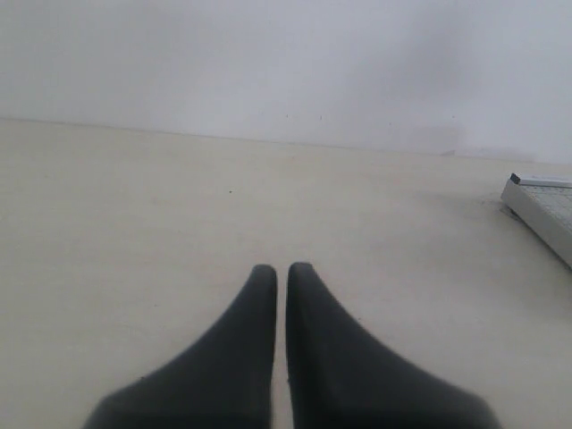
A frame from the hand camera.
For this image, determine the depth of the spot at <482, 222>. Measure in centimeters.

53.8 centimeters

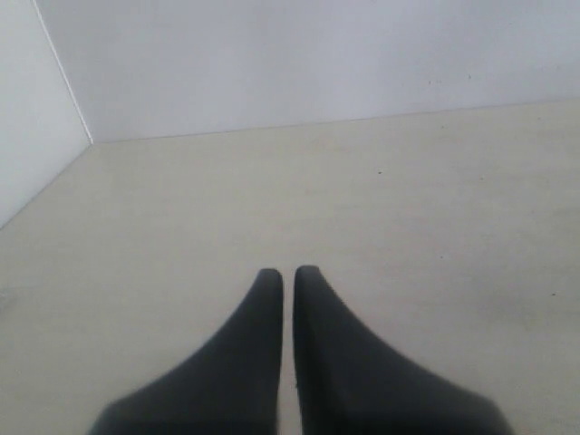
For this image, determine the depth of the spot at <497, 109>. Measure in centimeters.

63.3 centimeters

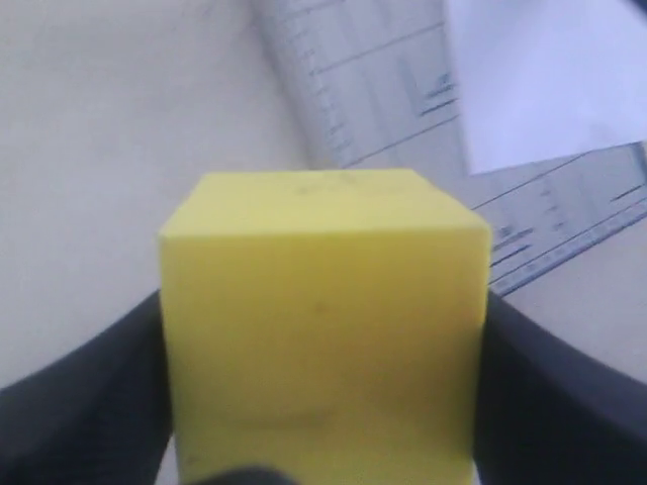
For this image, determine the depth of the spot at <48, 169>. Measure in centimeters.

26.0 centimeters

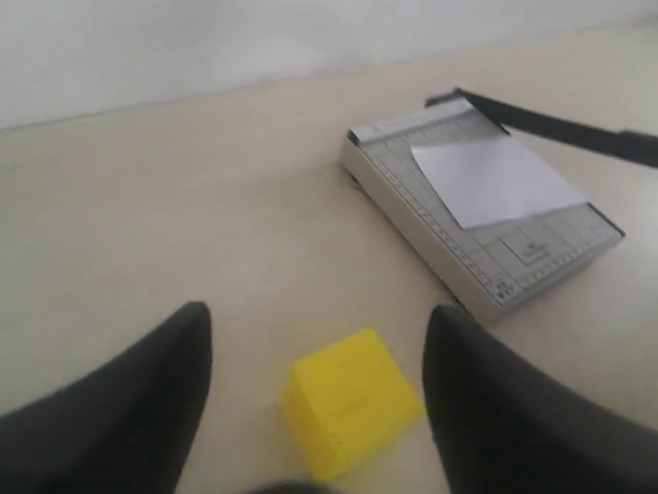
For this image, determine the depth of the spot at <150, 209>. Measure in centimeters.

42.5 centimeters

